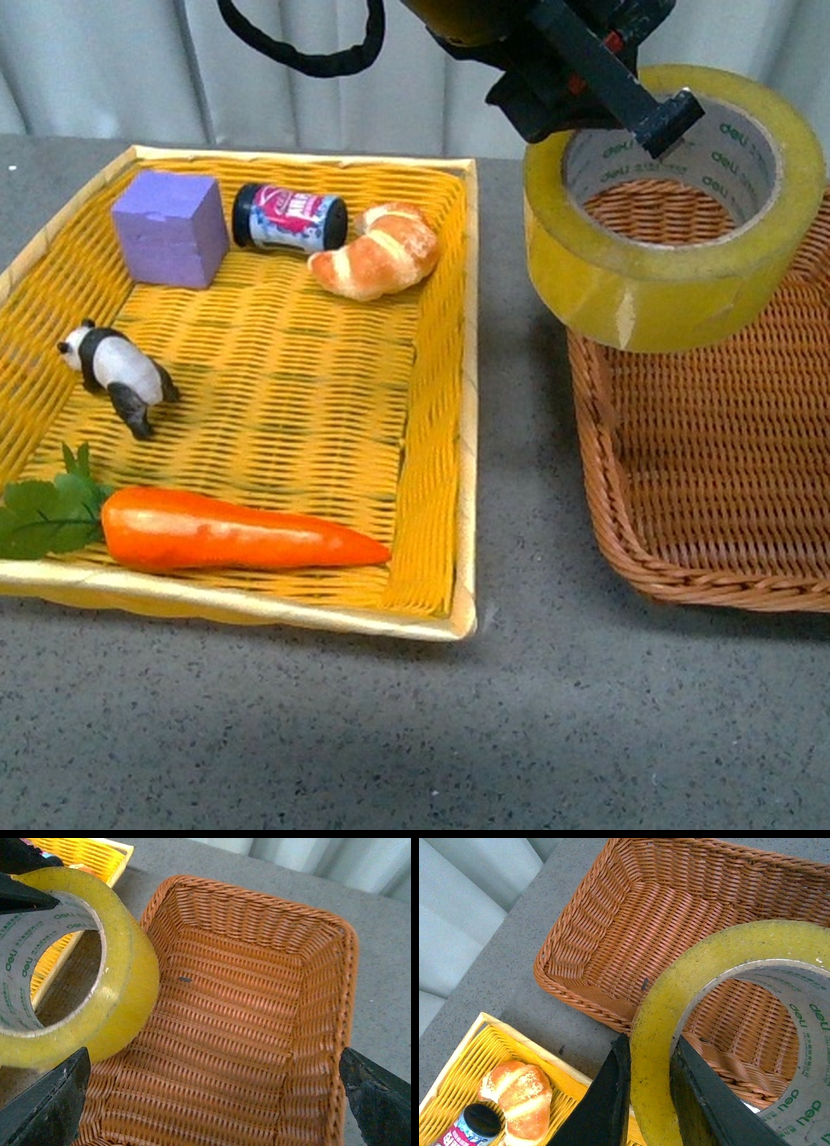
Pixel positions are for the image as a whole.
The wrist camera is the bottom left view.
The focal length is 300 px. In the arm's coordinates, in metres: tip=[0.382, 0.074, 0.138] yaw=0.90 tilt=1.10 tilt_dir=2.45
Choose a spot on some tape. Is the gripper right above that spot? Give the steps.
Tape: pixel (124, 991)
Going straight down, the gripper lands at: (181, 1136)
Offset right in the picture ≈ -0.036 m
Offset up in the picture ≈ 0.043 m
Picture right, in the arm's axes = (cos(yaw), sin(yaw)) = (cos(0.90), sin(0.90)) = (0.622, 0.783)
Picture up, in the arm's axes = (-sin(yaw), cos(yaw)) = (-0.783, 0.622)
Move = offset right * picture right + offset up * picture up = -0.036 * (0.622, 0.783) + 0.043 * (-0.783, 0.622) = (-0.056, -0.001) m
New position = tip + move = (0.382, 0.074) + (-0.056, -0.001) = (0.326, 0.073) m
Length of the move = sqrt((-0.056)^2 + (-0.001)^2) = 0.056 m
Lined up (within 0.02 m)? 0.056 >= 0.02, so no
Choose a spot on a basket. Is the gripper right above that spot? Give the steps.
Basket: pixel (246, 1029)
Going straight down, the gripper lands at: (181, 1136)
Offset right in the picture ≈ 0.071 m
Offset up in the picture ≈ 0.113 m
Picture right, in the arm's axes = (cos(yaw), sin(yaw)) = (cos(0.90), sin(0.90)) = (0.622, 0.783)
Picture up, in the arm's axes = (-sin(yaw), cos(yaw)) = (-0.783, 0.622)
Move = offset right * picture right + offset up * picture up = 0.071 * (0.622, 0.783) + 0.113 * (-0.783, 0.622) = (-0.044, 0.126) m
New position = tip + move = (0.382, 0.074) + (-0.044, 0.126) = (0.338, 0.200) m
Length of the move = sqrt((-0.044)^2 + 0.126^2) = 0.133 m
Lined up (within 0.02 m)? 0.133 >= 0.02, so no
